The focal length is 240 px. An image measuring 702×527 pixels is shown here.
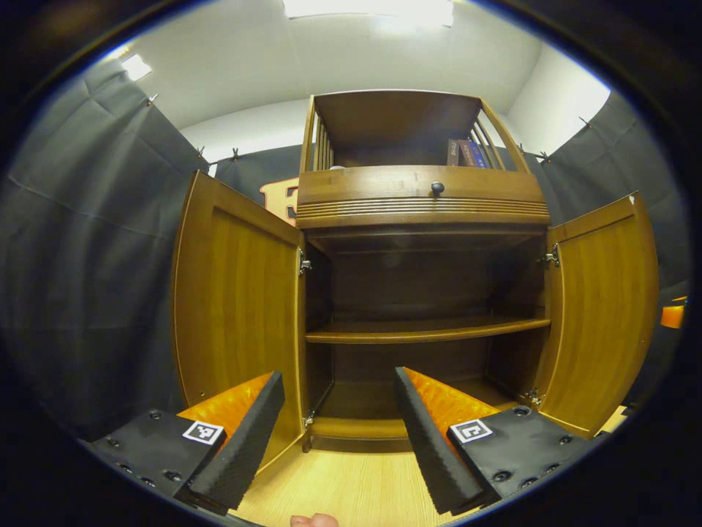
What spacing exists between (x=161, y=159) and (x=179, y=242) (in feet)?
3.284

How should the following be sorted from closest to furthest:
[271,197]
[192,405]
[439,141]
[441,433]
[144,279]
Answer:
[441,433]
[192,405]
[144,279]
[439,141]
[271,197]

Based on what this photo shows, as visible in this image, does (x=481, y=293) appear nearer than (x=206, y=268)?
No

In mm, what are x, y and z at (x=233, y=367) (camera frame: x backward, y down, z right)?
(-231, 143, -140)

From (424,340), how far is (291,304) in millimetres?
265

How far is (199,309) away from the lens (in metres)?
0.191

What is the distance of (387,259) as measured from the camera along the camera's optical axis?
790 mm

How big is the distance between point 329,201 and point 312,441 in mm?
655

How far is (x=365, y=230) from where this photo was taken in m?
0.463

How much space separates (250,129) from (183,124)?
126.6 cm

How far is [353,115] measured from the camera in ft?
2.329

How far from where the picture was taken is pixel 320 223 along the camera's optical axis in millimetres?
465

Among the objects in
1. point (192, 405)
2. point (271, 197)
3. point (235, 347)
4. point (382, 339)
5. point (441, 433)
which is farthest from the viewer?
point (271, 197)

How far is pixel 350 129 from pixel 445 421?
3.260 feet

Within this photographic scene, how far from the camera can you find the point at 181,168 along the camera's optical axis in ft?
2.813

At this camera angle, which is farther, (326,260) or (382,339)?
(326,260)

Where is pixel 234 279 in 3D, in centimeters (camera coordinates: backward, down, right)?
(-25.5, 2.2, -13.9)

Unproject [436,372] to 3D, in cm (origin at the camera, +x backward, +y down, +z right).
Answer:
(-73.9, 45.1, 32.6)

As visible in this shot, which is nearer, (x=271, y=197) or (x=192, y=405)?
(x=192, y=405)

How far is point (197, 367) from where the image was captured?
171 mm

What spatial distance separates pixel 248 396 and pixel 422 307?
737mm

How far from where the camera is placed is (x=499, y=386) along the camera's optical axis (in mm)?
551

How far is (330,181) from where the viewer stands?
0.491 meters
